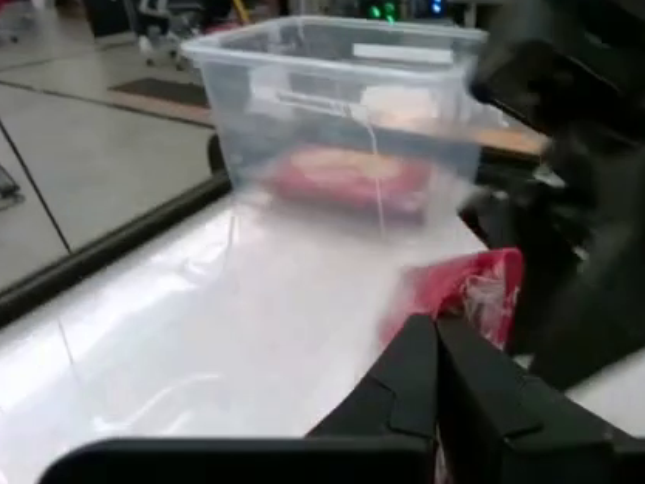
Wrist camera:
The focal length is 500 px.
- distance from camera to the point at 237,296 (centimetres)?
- Approximately 38.4 cm
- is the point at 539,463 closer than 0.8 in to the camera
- No
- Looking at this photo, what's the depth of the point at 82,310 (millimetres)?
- Approximately 384 mm
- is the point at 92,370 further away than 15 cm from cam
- Yes
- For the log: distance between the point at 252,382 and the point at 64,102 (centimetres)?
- Approximately 405.9 cm
